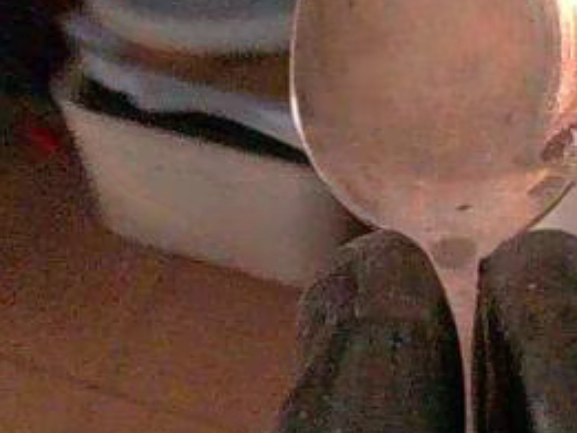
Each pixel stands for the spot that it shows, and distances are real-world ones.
* **the point at (14, 283) to the point at (208, 226) straight line:** 0.218 meters
* **camera-to-point at (399, 157) distance:** 0.123 meters
* **the point at (208, 226) vs the point at (489, 166) closest:** the point at (489, 166)
* **the point at (219, 277) range from camera:** 0.965 meters
* **nearer of the point at (14, 283) and the point at (233, 100):** the point at (233, 100)
* **d(the point at (63, 292), the point at (219, 277)):** 0.161 meters
* **depth of the point at (63, 292):** 0.957 meters
